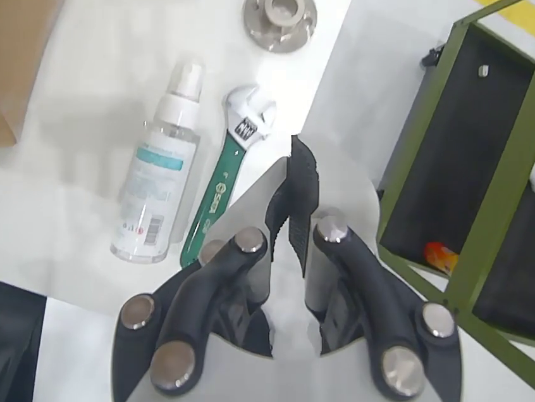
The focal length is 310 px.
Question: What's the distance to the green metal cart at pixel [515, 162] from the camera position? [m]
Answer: 0.482 meters.

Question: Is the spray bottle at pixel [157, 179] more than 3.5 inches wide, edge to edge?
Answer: No.

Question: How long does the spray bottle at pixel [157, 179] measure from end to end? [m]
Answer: 0.141 meters.

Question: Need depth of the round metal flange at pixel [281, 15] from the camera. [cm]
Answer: 21.8 centimeters.

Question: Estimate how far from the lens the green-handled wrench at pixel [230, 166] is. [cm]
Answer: 23.4 centimeters.

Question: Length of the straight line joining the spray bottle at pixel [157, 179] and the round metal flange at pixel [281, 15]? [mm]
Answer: 143 millimeters.

